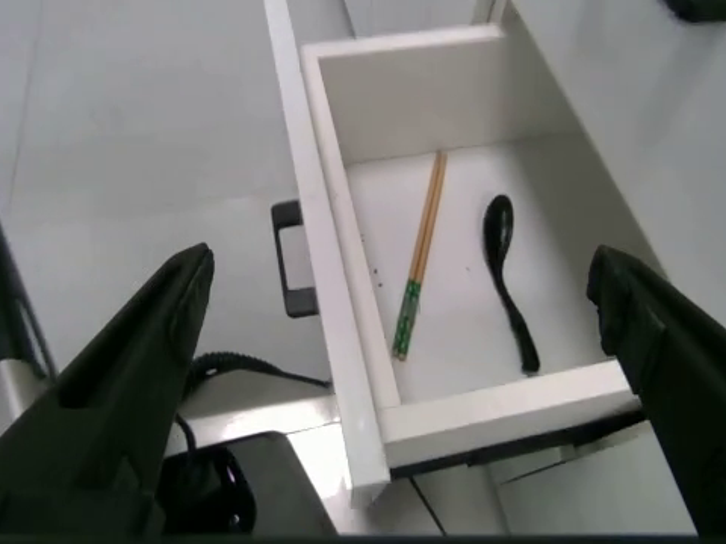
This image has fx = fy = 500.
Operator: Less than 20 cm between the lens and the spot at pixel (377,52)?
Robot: No
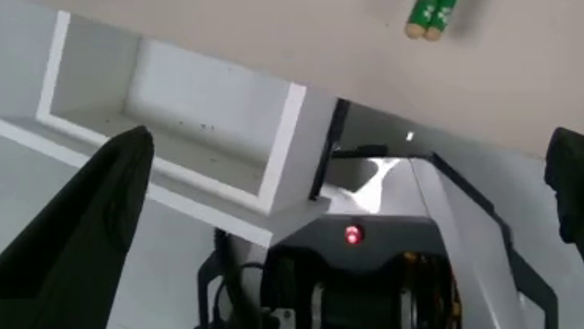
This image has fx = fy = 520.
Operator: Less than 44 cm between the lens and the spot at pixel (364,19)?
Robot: Yes
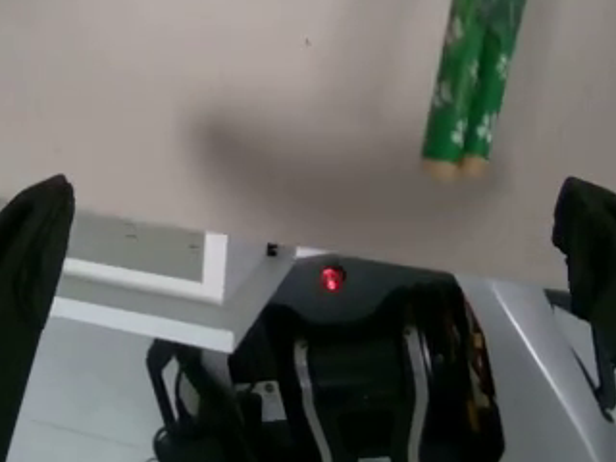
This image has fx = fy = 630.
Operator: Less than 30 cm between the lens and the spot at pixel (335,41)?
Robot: Yes
